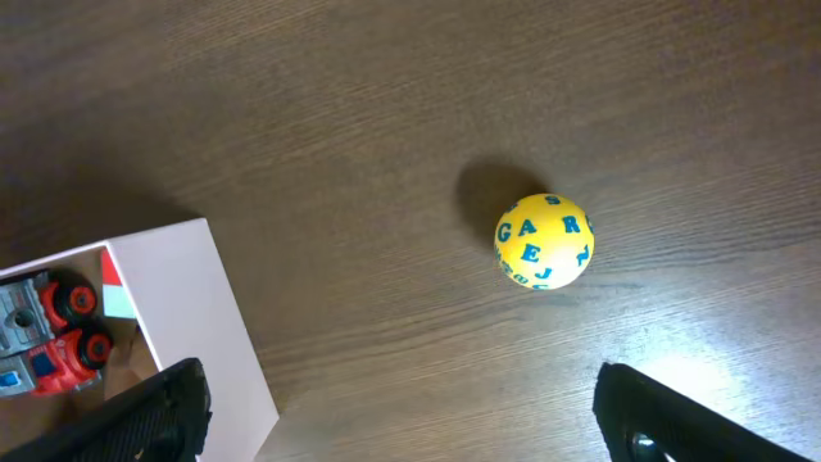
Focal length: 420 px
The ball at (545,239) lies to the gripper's right.
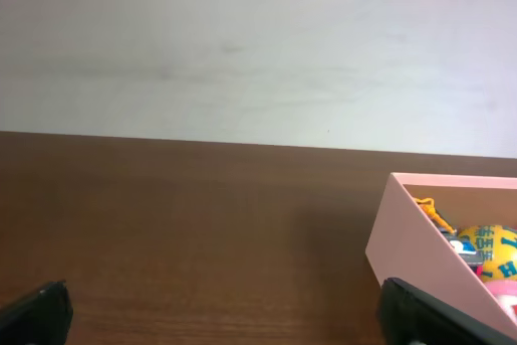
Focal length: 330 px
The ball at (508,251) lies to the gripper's right.
